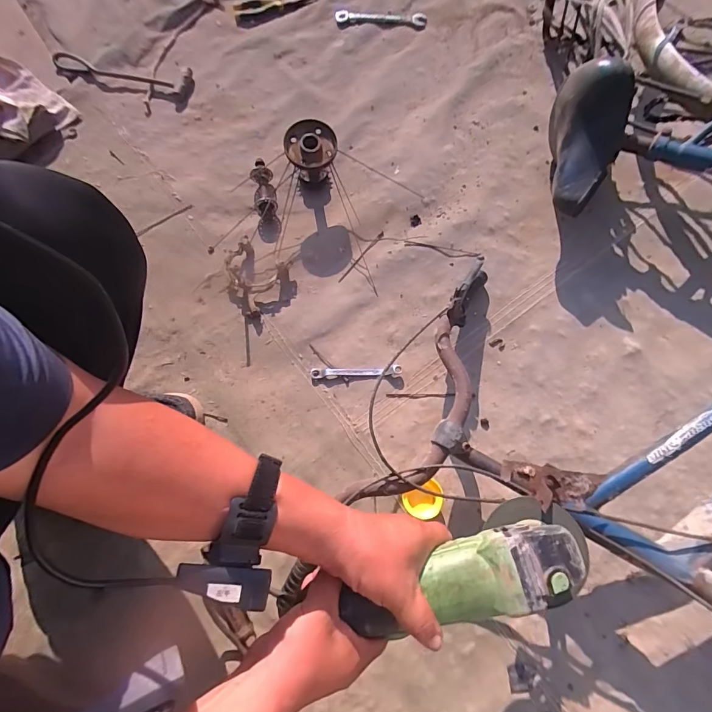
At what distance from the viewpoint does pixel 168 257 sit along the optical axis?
0.70m

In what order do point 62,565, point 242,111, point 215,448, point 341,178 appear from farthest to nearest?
point 242,111, point 341,178, point 62,565, point 215,448

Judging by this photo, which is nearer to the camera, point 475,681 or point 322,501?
point 322,501

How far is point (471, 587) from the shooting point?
0.34 meters

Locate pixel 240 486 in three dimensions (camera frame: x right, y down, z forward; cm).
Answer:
(-8.9, 10.0, 30.4)

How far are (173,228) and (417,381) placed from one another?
0.52 m

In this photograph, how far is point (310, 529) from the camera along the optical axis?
1.040 feet

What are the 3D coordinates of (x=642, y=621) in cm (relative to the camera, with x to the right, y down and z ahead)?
(36.2, 33.6, 49.9)

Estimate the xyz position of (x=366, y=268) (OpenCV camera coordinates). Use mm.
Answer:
(18, -149, 673)

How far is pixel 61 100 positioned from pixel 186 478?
950mm

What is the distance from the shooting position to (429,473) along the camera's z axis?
1.565 ft

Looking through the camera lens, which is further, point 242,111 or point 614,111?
point 242,111

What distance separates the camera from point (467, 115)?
0.75 metres

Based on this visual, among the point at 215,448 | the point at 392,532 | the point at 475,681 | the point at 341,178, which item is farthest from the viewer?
the point at 341,178

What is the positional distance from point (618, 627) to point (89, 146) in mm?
1189

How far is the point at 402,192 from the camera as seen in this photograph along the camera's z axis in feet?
2.34

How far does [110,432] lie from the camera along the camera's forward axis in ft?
0.86

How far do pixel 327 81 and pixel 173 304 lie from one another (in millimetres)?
539

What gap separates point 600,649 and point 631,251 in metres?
0.59

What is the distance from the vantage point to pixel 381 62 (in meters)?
0.81

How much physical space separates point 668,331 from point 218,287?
730 mm

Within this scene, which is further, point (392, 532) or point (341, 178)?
point (341, 178)

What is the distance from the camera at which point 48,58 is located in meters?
0.86
